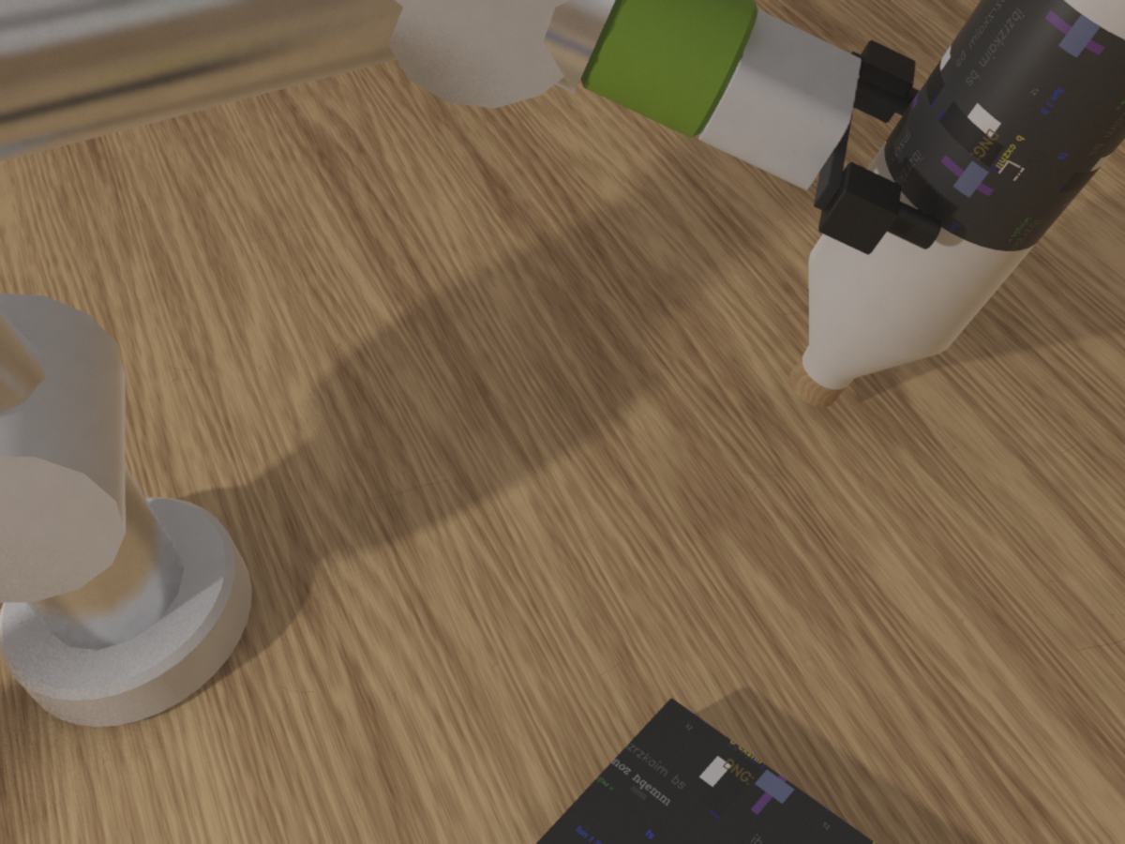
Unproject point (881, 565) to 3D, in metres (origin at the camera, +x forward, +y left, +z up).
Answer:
(0.699, -0.166, -0.074)

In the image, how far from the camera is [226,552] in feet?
2.41

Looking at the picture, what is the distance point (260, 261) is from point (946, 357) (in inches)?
18.78

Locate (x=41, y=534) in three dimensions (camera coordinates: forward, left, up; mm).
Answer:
(611, 236, -51)

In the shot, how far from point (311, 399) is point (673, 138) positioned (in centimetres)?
32.9

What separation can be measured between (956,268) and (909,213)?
4.5cm

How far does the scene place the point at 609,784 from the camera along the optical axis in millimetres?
614

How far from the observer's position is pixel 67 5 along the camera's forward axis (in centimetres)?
52.1

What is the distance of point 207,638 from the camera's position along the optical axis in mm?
704

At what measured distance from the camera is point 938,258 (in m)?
0.64

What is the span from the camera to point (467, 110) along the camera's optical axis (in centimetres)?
103.9

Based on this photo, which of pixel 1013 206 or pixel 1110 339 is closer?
pixel 1013 206

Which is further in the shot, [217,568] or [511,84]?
[217,568]

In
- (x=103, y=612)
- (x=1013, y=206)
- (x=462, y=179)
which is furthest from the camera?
(x=462, y=179)

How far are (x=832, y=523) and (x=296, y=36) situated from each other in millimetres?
370

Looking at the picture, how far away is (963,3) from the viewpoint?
1025 millimetres

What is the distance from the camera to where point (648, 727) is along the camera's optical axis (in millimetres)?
630

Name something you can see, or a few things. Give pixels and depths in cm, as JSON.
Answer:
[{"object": "bottle", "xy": [974, 175], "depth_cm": 60.2}]
